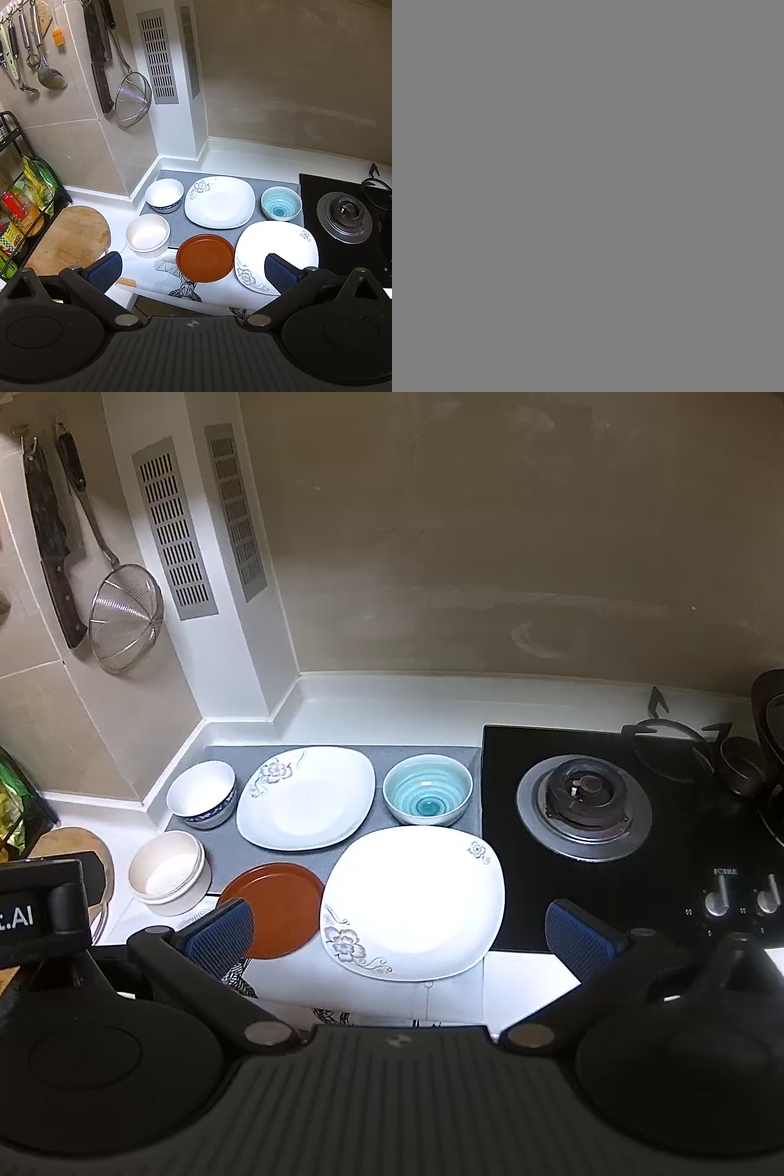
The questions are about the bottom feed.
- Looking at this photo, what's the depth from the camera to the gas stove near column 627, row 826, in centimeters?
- about 57.1 cm
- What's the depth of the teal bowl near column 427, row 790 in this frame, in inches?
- about 26.0 in
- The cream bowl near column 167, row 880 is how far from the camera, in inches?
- about 23.2 in
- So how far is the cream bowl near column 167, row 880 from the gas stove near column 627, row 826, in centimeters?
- about 65.8 cm
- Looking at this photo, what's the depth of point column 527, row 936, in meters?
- about 0.490 m
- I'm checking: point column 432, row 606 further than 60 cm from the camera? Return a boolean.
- true
